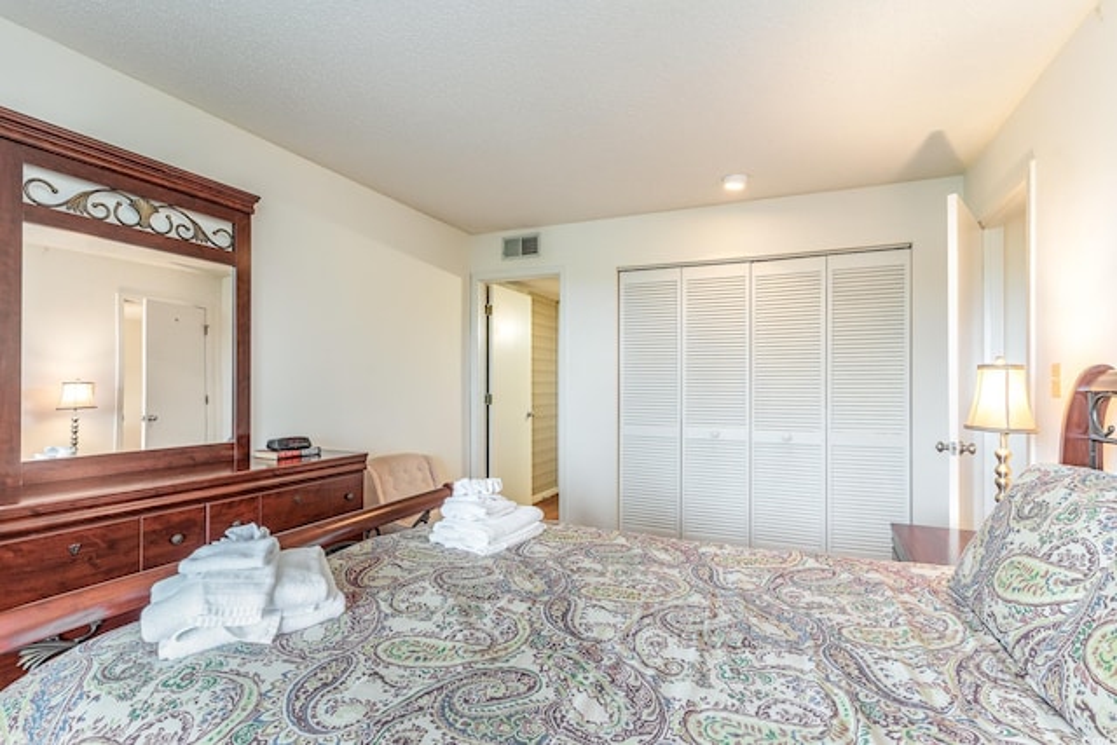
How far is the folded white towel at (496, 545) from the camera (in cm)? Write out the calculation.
Endpoints: (429, 537), (544, 530)
Actual size: about 37.0 cm
Size in pixels = sqrt((544 - 429)^2 + (537 - 530)^2) = 115 px
Focal length: about 540 px
Depth = focal length * actual size / size in pixels = 540 * 37.0 / 115 = 173.7 cm
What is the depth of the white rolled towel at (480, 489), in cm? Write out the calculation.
Endpoints: (452, 488), (502, 488)
Actual size: about 17.6 cm
Size in pixels = 502 - 452 = 50 px
Depth = focal length * actual size / size in pixels = 540 * 17.6 / 50 = 190.1 cm
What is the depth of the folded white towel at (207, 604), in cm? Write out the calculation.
Endpoints: (141, 613), (273, 587)
Actual size: about 26.7 cm
Size in pixels = sqrt((273 - 141)^2 + (613 - 587)^2) = 135 px
Depth = focal length * actual size / size in pixels = 540 * 26.7 / 135 = 106.8 cm
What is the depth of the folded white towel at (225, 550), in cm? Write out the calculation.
Endpoints: (180, 561), (279, 551)
Actual size: about 21.6 cm
Size in pixels = sqrt((279 - 180)^2 + (561 - 551)^2) = 100 px
Depth = focal length * actual size / size in pixels = 540 * 21.6 / 100 = 116.6 cm
